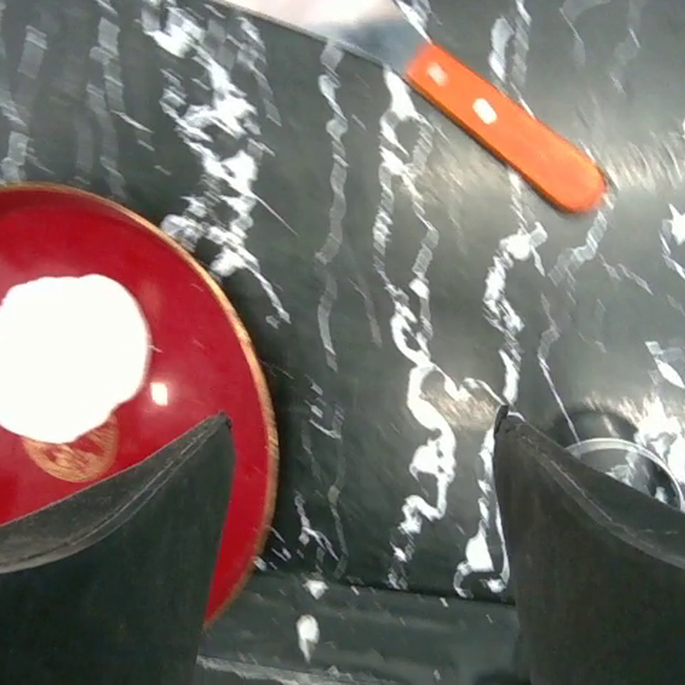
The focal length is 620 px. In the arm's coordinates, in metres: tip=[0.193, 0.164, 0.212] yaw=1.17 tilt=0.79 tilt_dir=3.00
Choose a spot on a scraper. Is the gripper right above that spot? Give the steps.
Scraper: pixel (363, 39)
Where the gripper would land: (442, 339)
Offset right in the image ≈ -0.041 m
Offset up in the image ≈ 0.159 m
Image right, in the arm's axes = (cos(yaw), sin(yaw)) = (cos(1.17), sin(1.17)) = (0.390, 0.921)
Image up, in the arm's axes = (-sin(yaw), cos(yaw)) = (-0.921, 0.390)
Move = offset right × image right + offset up × image up = -0.041 × (0.390, 0.921) + 0.159 × (-0.921, 0.390) = (-0.162, 0.024) m
New position = tip + move = (0.193, 0.164) + (-0.162, 0.024) = (0.031, 0.188) m
Length of the move = √((-0.162)² + 0.024²) = 0.164 m
Lined up (within 0.02 m)? 0.164 ≥ 0.02, so no
